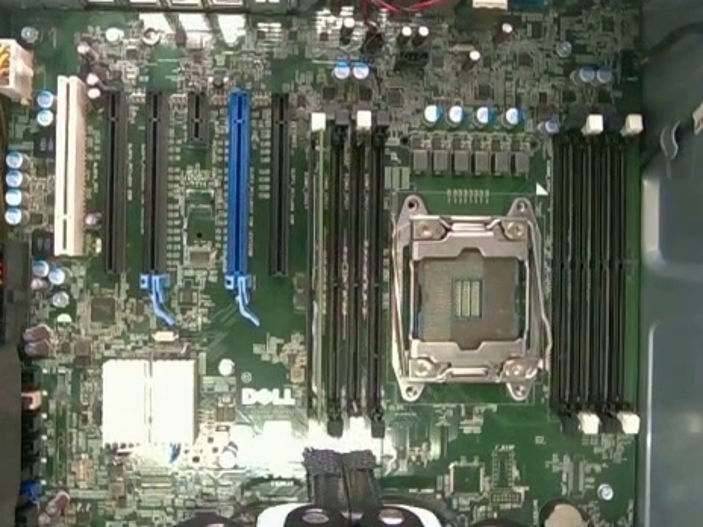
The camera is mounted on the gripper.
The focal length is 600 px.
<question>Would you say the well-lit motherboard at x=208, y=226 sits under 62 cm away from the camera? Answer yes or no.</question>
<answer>yes</answer>
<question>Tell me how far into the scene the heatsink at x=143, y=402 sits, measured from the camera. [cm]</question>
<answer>28.8</answer>
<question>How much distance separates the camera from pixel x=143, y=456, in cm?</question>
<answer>29.6</answer>
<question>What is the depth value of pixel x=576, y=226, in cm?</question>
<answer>31.5</answer>
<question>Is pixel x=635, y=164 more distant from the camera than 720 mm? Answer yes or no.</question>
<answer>no</answer>
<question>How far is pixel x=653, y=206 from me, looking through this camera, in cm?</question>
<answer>31.8</answer>
